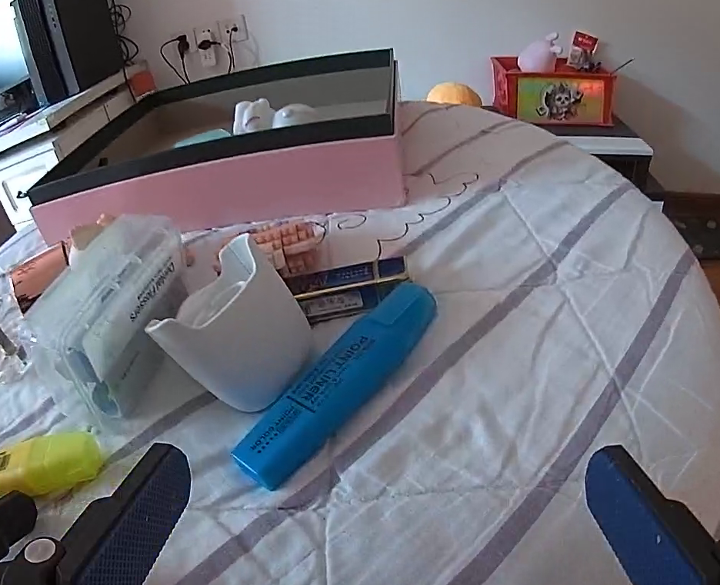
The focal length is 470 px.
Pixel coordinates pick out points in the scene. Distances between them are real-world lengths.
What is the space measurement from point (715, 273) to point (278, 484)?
61.55 inches

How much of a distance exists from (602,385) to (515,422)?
1.52 inches

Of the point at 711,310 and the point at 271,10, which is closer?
the point at 711,310

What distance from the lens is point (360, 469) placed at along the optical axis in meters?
0.150

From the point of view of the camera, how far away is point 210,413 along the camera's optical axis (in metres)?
0.180

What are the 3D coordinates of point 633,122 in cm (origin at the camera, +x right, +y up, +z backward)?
(91.8, 59.2, -134.6)

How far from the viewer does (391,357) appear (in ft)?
0.584

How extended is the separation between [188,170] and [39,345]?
0.156 meters

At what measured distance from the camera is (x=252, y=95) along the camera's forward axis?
470 mm

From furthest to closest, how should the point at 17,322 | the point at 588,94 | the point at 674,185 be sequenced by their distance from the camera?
the point at 674,185 > the point at 588,94 > the point at 17,322

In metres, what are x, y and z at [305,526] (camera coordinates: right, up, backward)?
(-0.018, -0.073, -0.135)

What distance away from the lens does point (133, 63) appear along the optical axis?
4.307 ft

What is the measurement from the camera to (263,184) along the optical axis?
0.936ft

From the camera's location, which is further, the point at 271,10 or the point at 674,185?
the point at 674,185

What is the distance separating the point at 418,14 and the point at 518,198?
48.25 inches

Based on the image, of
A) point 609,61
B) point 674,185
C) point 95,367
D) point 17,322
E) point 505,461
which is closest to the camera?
point 505,461

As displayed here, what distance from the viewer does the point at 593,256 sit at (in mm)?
219

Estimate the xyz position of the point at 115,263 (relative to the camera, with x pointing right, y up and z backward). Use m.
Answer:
(-0.104, 0.013, -0.183)

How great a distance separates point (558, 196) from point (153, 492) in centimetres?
26.4

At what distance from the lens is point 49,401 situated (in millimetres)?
195

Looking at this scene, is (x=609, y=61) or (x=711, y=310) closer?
(x=711, y=310)

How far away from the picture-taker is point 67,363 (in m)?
0.161

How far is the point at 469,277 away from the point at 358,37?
1310 mm
